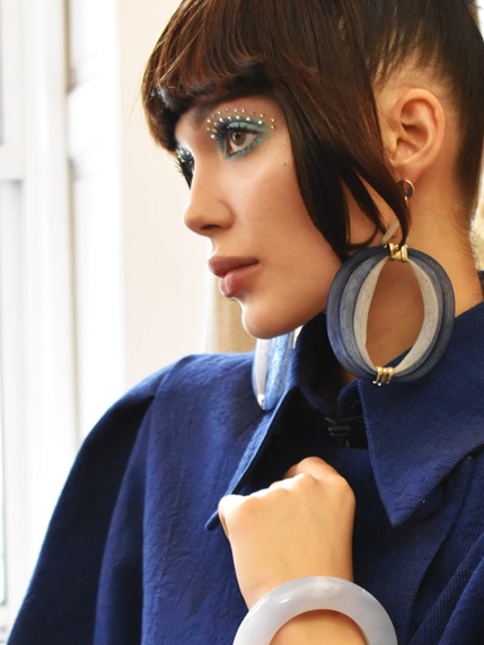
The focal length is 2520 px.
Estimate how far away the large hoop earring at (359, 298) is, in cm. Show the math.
Edge pixels: (388, 244), (388, 383)
Physical size ≈ 8.1 cm
Size in the image = 383 − 244 = 139 px
Distance from the camera = focal length × physical size / size in the image = 2520 × 8.1 / 139 = 146.8 cm
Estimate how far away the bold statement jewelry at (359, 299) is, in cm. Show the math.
Edge pixels: (388, 244), (388, 383)
Physical size ≈ 8.1 cm
Size in the image = 383 − 244 = 139 px
Distance from the camera = focal length × physical size / size in the image = 2520 × 8.1 / 139 = 146.8 cm
